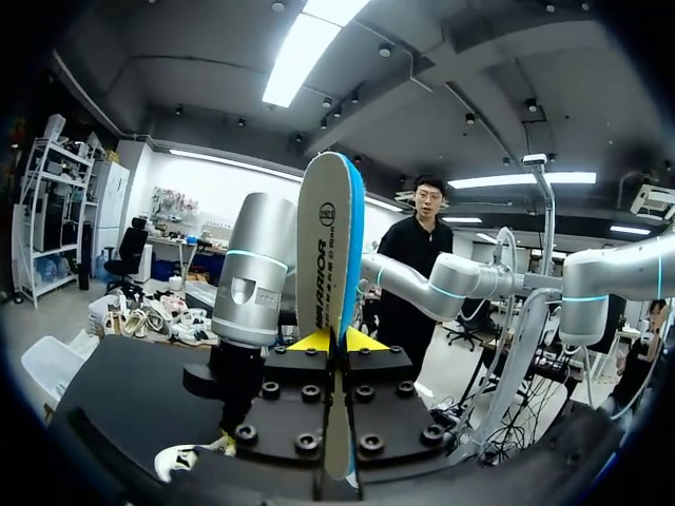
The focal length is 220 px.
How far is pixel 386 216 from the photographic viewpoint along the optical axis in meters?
6.110

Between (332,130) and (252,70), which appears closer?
(252,70)

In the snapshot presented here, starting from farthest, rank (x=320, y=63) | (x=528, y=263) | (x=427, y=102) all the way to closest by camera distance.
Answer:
(x=528, y=263) > (x=427, y=102) > (x=320, y=63)

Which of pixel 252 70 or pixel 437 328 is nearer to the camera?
pixel 252 70

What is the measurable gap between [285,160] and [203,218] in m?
2.140

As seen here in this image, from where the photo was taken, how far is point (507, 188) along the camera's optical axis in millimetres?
3561

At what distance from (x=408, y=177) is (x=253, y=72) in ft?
14.657

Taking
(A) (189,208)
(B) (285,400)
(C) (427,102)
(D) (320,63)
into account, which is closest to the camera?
(B) (285,400)

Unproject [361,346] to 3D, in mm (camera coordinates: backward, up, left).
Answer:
(-93, -44, -10)

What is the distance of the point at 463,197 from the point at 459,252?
222.2 centimetres

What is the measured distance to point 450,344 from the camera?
2949 mm

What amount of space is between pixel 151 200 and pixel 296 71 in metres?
4.172

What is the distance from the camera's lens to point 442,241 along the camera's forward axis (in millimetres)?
1181

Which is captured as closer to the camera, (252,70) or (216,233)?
(252,70)

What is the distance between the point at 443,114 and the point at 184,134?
4.691 m

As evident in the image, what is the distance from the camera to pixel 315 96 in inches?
109.66

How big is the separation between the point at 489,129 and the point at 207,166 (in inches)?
210.19

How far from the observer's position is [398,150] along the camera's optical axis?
4.164 m

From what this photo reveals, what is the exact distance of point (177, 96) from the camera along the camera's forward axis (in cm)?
249.0

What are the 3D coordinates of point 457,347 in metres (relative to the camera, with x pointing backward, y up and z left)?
(-2.835, -1.531, -1.806)

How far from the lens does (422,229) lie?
117.6 centimetres

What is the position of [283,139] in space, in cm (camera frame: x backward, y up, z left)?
(-418.4, 227.1, 118.3)

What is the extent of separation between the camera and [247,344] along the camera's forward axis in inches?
9.89
